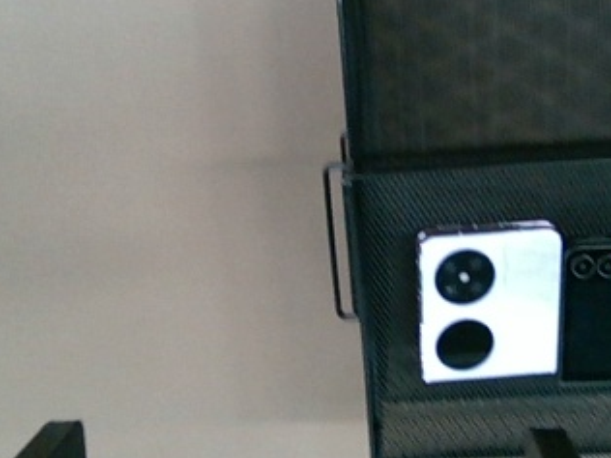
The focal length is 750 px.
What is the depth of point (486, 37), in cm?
49.3
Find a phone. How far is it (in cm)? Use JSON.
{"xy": [488, 277], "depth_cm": 39.1}
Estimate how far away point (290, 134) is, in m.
0.52
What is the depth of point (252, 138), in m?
0.52
